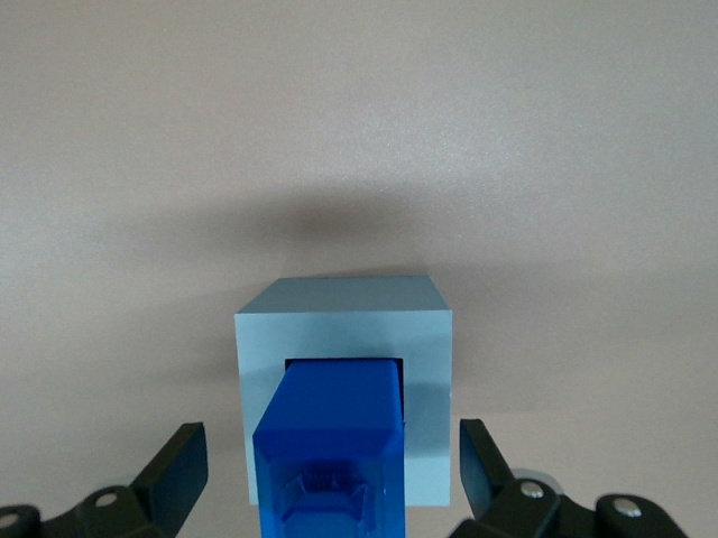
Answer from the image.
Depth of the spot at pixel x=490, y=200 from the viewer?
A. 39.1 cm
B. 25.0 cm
B
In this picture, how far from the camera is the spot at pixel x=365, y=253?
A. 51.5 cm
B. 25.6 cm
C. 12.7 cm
B
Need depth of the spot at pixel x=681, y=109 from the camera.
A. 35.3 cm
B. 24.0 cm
B
